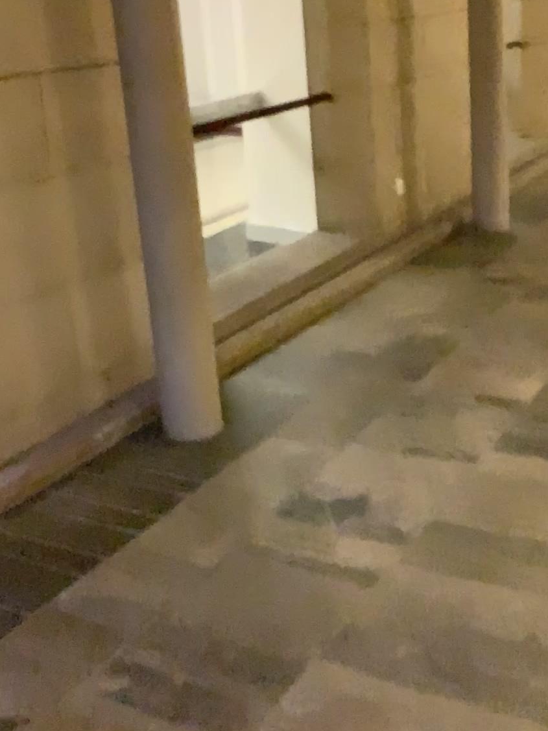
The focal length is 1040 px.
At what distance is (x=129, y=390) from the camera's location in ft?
13.6

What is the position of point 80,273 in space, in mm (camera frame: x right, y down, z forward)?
(-741, -354, 3979)

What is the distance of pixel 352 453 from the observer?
3574mm

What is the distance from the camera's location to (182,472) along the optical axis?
354 cm

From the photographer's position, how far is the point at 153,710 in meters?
2.38

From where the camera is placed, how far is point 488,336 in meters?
4.61

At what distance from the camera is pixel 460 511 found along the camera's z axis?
3134 millimetres

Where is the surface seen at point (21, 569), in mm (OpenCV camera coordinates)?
(-707, 570, 2994)

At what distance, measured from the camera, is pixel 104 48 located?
3.97m

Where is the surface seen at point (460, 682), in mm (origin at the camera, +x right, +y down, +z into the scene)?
(415, 703, 2401)

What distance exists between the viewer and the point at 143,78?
3.35 m

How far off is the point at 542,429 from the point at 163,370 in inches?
52.5

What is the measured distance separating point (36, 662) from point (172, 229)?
4.93 feet

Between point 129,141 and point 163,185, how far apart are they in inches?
7.6

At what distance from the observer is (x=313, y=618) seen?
267 centimetres
